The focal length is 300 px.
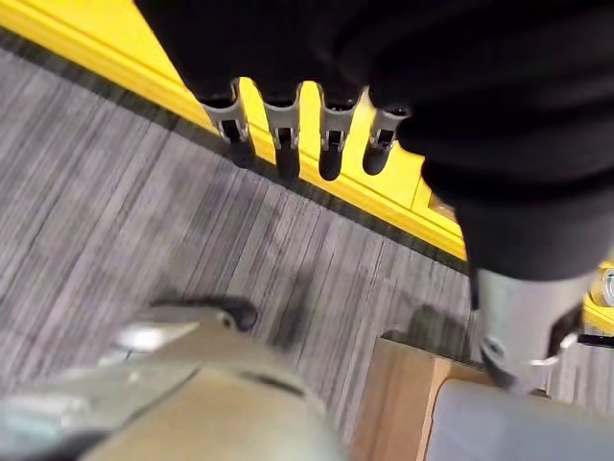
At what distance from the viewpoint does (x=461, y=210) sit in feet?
0.222

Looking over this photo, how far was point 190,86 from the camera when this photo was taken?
9.1cm

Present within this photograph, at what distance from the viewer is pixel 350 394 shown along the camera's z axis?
65.4cm

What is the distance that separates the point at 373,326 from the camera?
696 mm

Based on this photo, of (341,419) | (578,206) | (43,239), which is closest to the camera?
(578,206)

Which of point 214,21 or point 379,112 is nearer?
point 214,21

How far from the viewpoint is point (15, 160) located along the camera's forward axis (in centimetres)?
51.0

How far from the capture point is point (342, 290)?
26.82 inches

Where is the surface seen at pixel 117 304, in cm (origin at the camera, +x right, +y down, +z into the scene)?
(-34.5, 10.1, 53.1)

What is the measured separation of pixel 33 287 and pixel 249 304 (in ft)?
1.169

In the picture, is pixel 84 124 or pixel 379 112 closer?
pixel 379 112

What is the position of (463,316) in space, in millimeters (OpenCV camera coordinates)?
(397, 181, 790)

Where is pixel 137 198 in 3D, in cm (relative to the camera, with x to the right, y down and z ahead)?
(-32.9, -9.3, 56.4)

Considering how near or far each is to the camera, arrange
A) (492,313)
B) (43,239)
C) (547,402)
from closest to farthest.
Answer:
(492,313) < (547,402) < (43,239)

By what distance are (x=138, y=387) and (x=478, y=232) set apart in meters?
0.231

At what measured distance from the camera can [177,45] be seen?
2.85 inches

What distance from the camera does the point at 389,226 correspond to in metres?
0.746

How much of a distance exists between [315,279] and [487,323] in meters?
0.580

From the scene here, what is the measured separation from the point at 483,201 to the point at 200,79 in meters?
0.080

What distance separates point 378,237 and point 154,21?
0.693 meters

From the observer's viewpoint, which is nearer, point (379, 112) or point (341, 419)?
point (379, 112)

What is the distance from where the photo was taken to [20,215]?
0.498 meters
